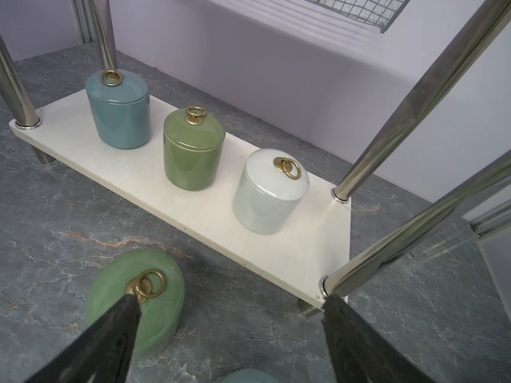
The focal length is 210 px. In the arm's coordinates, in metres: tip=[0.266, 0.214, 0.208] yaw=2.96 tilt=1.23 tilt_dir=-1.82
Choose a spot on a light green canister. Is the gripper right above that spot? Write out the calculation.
Light green canister: at (159, 298)
Going straight down, the gripper lands at: (194, 366)
Offset right in the picture ≈ -0.042 m
Offset up in the picture ≈ 0.033 m
Picture right, in the arm's axes = (cos(yaw), sin(yaw)) = (cos(2.96), sin(2.96)) = (-0.984, 0.181)
Picture up, in the arm's axes = (-sin(yaw), cos(yaw)) = (-0.181, -0.984)
Move = offset right · picture right + offset up · picture up = -0.042 · (-0.984, 0.181) + 0.033 · (-0.181, -0.984) = (0.035, -0.040) m
Goal = tip + move = (0.266, 0.214) + (0.035, -0.040) = (0.301, 0.174) m
Distance to move = √(0.035² + (-0.040)²) = 0.053 m
Lined up (within 0.02 m)? 0.053 ≥ 0.02, so no
